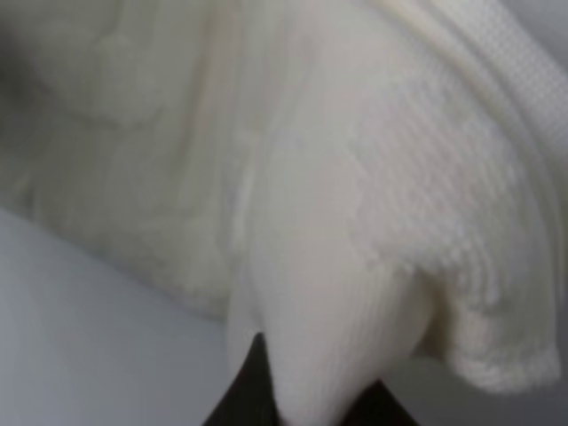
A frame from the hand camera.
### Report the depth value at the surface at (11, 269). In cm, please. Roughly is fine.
Approx. 21 centimetres

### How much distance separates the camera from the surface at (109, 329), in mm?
Approx. 201 millimetres

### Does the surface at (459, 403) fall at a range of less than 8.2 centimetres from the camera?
No

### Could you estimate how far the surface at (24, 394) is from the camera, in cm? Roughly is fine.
Approx. 22 centimetres

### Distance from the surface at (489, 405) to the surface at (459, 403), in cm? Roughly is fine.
Approx. 1 centimetre

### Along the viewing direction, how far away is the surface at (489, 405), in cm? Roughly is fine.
Approx. 17 centimetres

